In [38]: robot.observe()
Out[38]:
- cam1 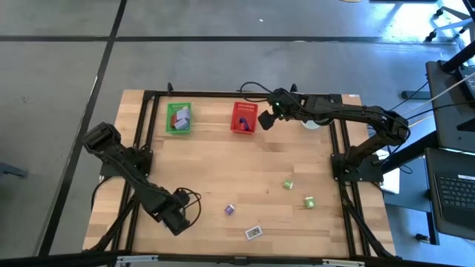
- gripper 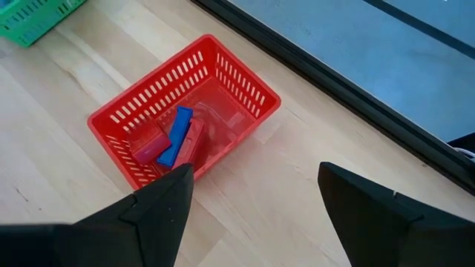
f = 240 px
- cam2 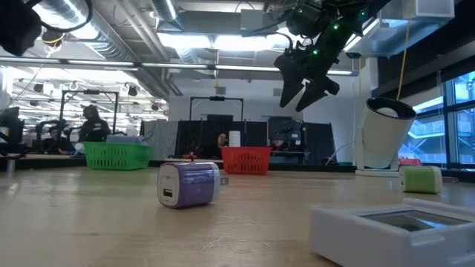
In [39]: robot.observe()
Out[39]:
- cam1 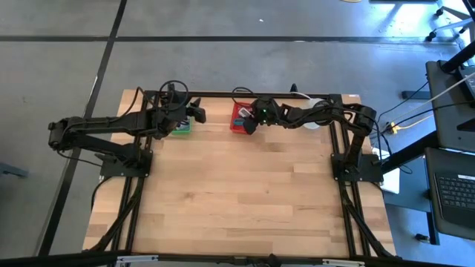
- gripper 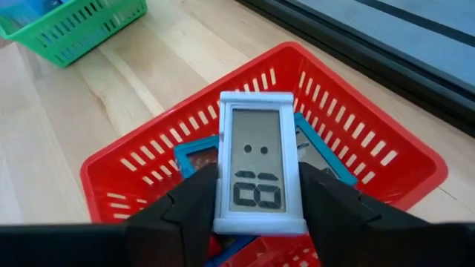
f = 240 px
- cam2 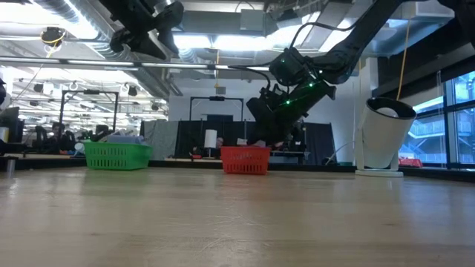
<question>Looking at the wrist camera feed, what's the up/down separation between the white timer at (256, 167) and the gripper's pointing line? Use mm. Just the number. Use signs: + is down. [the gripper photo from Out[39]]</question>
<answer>-6</answer>
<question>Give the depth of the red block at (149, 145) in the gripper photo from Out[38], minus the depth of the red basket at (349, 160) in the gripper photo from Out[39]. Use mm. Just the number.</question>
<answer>73</answer>
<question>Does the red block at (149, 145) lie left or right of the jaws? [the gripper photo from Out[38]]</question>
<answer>left</answer>
